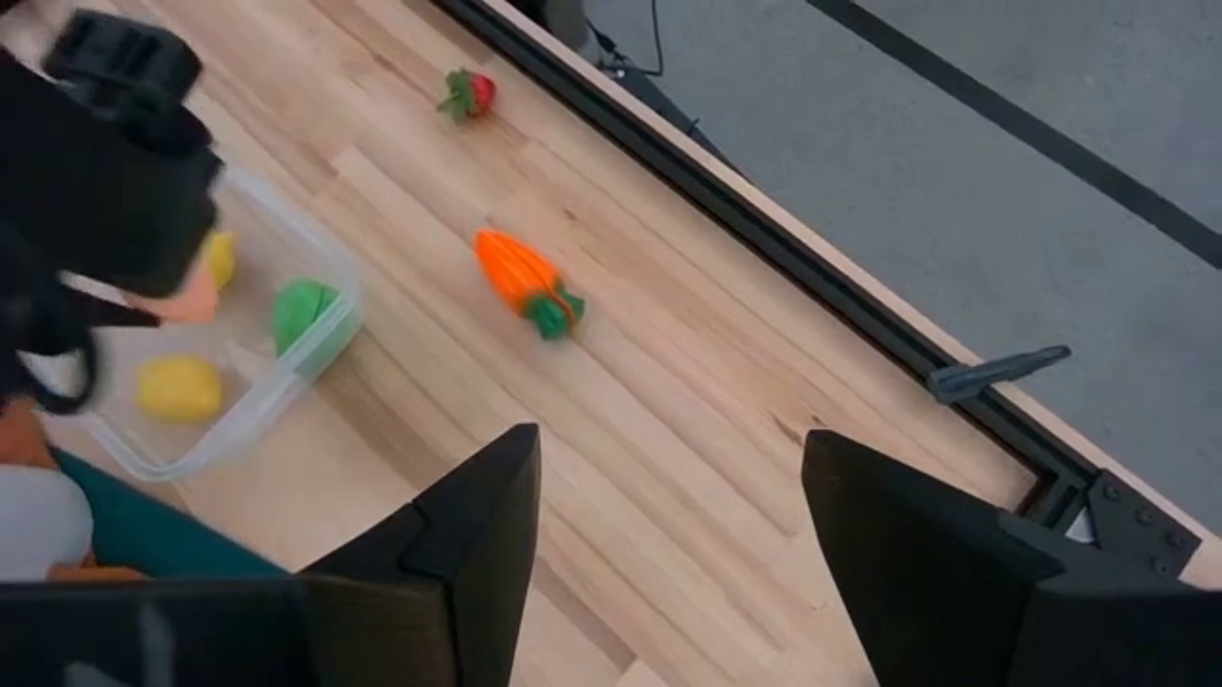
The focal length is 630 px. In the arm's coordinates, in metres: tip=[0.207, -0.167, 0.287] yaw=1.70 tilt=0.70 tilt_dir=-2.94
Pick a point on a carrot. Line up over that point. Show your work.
Carrot: pixel (524, 277)
Where the gripper would land: (653, 536)
Offset right in the image ≈ -0.081 m
Offset up in the image ≈ 0.159 m
Image right, in the arm's axes = (cos(yaw), sin(yaw)) = (cos(1.70), sin(1.70)) = (-0.129, 0.992)
Image up, in the arm's axes = (-sin(yaw), cos(yaw)) = (-0.992, -0.129)
Move = offset right × image right + offset up × image up = -0.081 × (-0.129, 0.992) + 0.159 × (-0.992, -0.129) = (-0.147, -0.101) m
Goal = tip + move = (0.207, -0.167) + (-0.147, -0.101) = (0.060, -0.268) m
Distance to move = √((-0.147)² + (-0.101)²) = 0.178 m
Lined up before the move (within 0.02 m)? 0.178 ≥ 0.02, so no
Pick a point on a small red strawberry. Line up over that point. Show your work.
Small red strawberry: pixel (472, 88)
Where the gripper would land: (653, 536)
Offset right in the image ≈ -0.127 m
Offset up in the image ≈ 0.313 m
Image right, in the arm's axes = (cos(yaw), sin(yaw)) = (cos(1.70), sin(1.70)) = (-0.129, 0.992)
Image up, in the arm's axes = (-sin(yaw), cos(yaw)) = (-0.992, -0.129)
Move = offset right × image right + offset up × image up = -0.127 × (-0.129, 0.992) + 0.313 × (-0.992, -0.129) = (-0.294, -0.166) m
Goal = tip + move = (0.207, -0.167) + (-0.294, -0.166) = (-0.087, -0.333) m
Distance to move = √((-0.294)² + (-0.166)²) = 0.338 m
Lined up before the move (within 0.02 m)? 0.338 ≥ 0.02, so no
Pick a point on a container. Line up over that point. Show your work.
Container: pixel (287, 247)
Where the gripper would land: (653, 536)
Offset right in the image ≈ -0.264 m
Offset up in the image ≈ 0.203 m
Image right, in the arm's axes = (cos(yaw), sin(yaw)) = (cos(1.70), sin(1.70)) = (-0.129, 0.992)
Image up, in the arm's axes = (-sin(yaw), cos(yaw)) = (-0.992, -0.129)
Move = offset right × image right + offset up × image up = -0.264 × (-0.129, 0.992) + 0.203 × (-0.992, -0.129) = (-0.167, -0.288) m
Goal = tip + move = (0.207, -0.167) + (-0.167, -0.288) = (0.040, -0.455) m
Distance to move = √((-0.167)² + (-0.288)²) = 0.333 m
Lined up before the move (within 0.02 m)? 0.333 ≥ 0.02, so no
